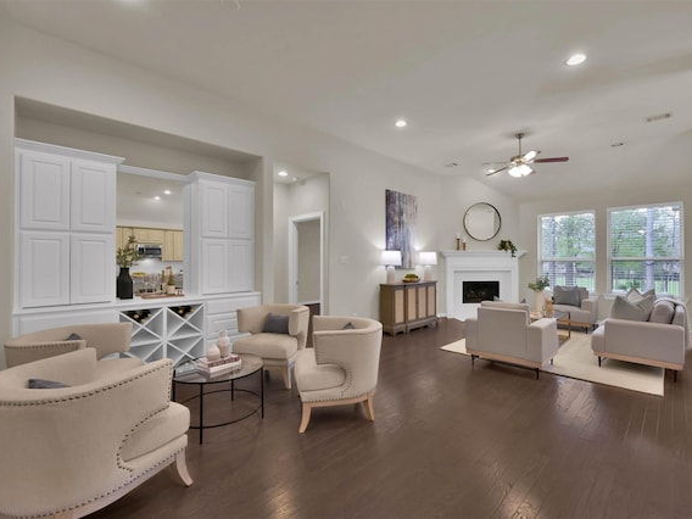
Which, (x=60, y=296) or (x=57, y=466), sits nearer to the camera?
(x=57, y=466)

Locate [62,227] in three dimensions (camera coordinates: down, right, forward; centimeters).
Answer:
(-31, -271, 337)

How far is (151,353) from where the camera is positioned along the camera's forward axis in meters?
3.91

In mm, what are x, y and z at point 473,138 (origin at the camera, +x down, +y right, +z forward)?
(-1920, 2023, 5389)

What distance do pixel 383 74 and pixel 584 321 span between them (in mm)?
5290

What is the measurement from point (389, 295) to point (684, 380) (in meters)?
3.87

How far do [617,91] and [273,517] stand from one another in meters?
5.17

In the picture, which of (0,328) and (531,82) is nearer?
(0,328)

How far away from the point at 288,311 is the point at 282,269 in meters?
3.49

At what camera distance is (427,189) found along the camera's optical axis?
24.4ft

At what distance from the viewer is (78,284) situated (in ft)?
11.4

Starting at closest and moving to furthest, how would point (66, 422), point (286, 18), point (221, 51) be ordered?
point (66, 422), point (286, 18), point (221, 51)

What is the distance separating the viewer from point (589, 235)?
23.2 ft

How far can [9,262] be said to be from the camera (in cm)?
300

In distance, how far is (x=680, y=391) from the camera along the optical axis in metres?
3.38

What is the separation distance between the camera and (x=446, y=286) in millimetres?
7574

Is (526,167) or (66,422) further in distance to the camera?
(526,167)

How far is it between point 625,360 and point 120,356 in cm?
571

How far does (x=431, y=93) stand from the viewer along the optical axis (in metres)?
4.00

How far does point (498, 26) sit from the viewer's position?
281cm

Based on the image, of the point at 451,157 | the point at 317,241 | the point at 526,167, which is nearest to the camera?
the point at 526,167

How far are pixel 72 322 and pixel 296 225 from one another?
4343 mm

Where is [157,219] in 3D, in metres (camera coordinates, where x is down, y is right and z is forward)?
(-0.54, -2.54, 4.73)
